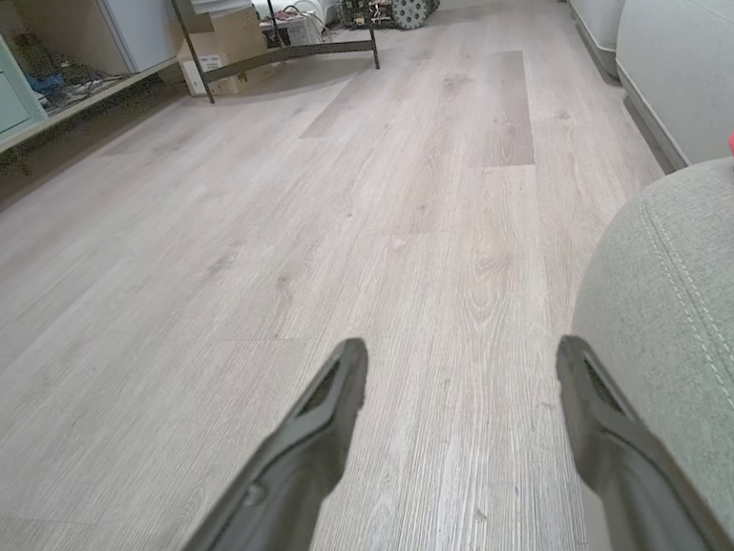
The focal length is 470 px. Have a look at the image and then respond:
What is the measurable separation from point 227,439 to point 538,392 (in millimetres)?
417

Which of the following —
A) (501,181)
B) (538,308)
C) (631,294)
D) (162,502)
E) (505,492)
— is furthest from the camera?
(501,181)

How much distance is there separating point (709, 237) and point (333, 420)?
262 mm

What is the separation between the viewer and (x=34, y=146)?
2071 mm

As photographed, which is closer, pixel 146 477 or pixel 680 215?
pixel 680 215

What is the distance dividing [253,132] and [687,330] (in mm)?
1681

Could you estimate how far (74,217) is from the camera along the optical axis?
4.696 feet

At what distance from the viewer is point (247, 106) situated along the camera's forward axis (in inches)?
79.01

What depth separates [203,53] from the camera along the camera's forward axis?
2.12 metres

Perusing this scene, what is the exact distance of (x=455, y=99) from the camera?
1.64m

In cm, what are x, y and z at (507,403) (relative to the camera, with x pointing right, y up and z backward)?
(18.3, -16.9, -60.5)

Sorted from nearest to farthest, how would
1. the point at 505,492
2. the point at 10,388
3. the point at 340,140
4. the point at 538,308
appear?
the point at 505,492 < the point at 538,308 < the point at 10,388 < the point at 340,140

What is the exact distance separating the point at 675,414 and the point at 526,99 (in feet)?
4.96

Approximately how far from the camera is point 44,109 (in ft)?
5.66

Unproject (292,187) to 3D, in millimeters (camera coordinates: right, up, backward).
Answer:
(-185, 227, -1295)

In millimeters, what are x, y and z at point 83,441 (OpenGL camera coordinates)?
(-387, -231, -740)

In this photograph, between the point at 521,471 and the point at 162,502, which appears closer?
the point at 521,471

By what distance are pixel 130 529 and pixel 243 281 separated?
0.47 metres

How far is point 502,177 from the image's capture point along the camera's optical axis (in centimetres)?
111.4

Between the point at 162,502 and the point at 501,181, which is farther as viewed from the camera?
the point at 501,181

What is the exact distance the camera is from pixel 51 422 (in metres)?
0.79

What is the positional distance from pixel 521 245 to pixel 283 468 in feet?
2.79

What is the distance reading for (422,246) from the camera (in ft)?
3.11
